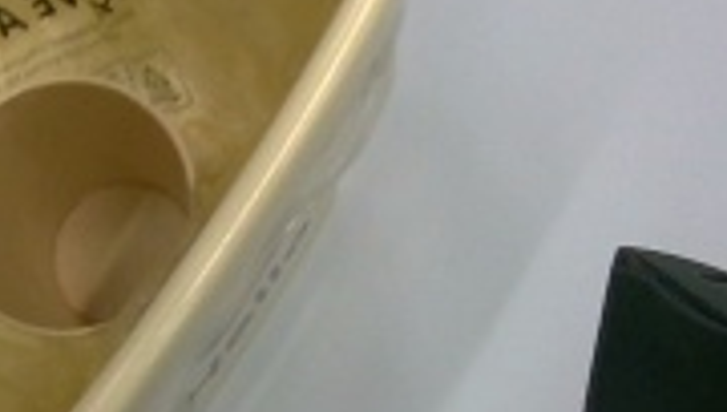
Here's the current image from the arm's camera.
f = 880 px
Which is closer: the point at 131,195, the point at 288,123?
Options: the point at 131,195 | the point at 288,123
the point at 288,123

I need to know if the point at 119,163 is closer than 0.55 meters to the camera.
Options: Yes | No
Yes

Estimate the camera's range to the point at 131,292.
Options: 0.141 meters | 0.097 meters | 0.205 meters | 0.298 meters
0.298 meters

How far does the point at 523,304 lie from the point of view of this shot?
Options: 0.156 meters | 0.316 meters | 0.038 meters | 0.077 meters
0.316 meters

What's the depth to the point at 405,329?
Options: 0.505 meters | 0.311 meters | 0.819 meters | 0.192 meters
0.311 meters

